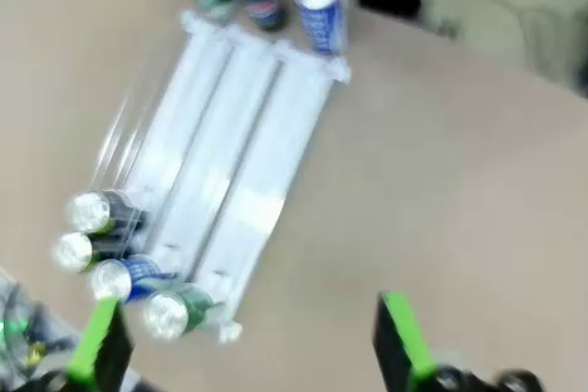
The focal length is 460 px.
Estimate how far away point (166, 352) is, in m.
0.581
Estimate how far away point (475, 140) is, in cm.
52.7
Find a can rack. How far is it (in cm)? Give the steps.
Pixel: (209, 167)
Endpoints: (159, 265), (257, 36)
Span in the image = √((257 − 159)² + (265 − 36)²) = 249 px
True span ≈ 32.8 cm
Distance = focal length × true span / span in the image = 460 × 32.8 / 249 = 60.6 cm
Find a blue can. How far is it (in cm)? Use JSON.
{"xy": [318, 1], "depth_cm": 46.9}
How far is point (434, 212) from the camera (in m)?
0.526
